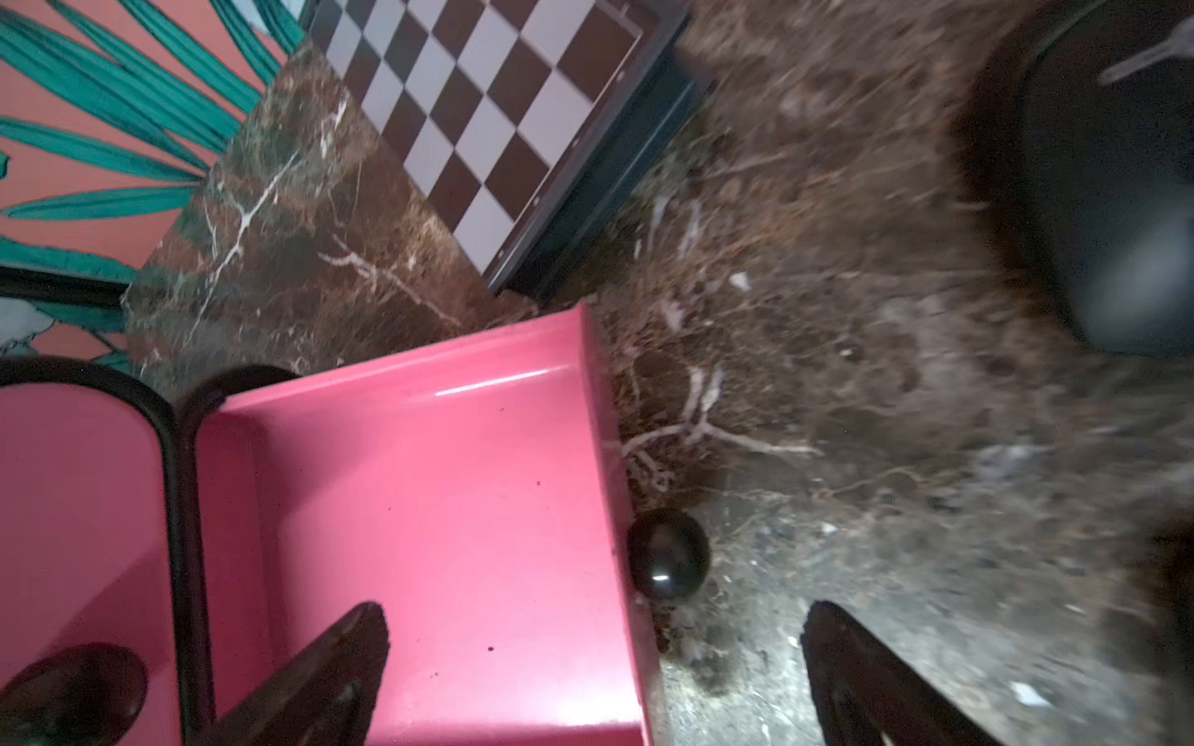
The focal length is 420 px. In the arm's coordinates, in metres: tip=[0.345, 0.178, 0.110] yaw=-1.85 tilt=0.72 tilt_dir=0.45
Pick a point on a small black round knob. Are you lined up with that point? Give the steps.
Small black round knob: pixel (669, 542)
Going straight down, the gripper lands at: (671, 555)
Gap right in the picture ≈ -0.001 m
Gap up in the picture ≈ 0.004 m
Picture right, in the arm's axes = (cos(yaw), sin(yaw)) = (cos(-1.85), sin(-1.85)) = (-0.276, -0.961)
Picture up, in the arm's axes = (-sin(yaw), cos(yaw)) = (0.961, -0.276)
Move = gap right · picture right + gap up · picture up = -0.001 · (-0.276, -0.961) + 0.004 · (0.961, -0.276) = (0.004, 0.000) m
New position = tip + move = (0.345, 0.178) + (0.004, 0.000) = (0.349, 0.178) m
Distance to move = √(0.004² + 0.000²) = 0.004 m
Lined up (within 0.02 m)? 0.004 < 0.02, so yes
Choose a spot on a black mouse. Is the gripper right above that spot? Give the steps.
Black mouse: pixel (1084, 99)
Going straight down, the gripper lands at: (671, 555)
Gap right in the picture ≈ 0.105 m
Gap up in the picture ≈ 0.121 m
Picture right, in the arm's axes = (cos(yaw), sin(yaw)) = (cos(-1.85), sin(-1.85)) = (-0.276, -0.961)
Picture up, in the arm's axes = (-sin(yaw), cos(yaw)) = (0.961, -0.276)
Move = gap right · picture right + gap up · picture up = 0.105 · (-0.276, -0.961) + 0.121 · (0.961, -0.276) = (0.087, -0.134) m
New position = tip + move = (0.345, 0.178) + (0.087, -0.134) = (0.432, 0.044) m
Distance to move = √(0.087² + (-0.134)²) = 0.160 m
Lined up (within 0.02 m)? 0.160 ≥ 0.02, so no
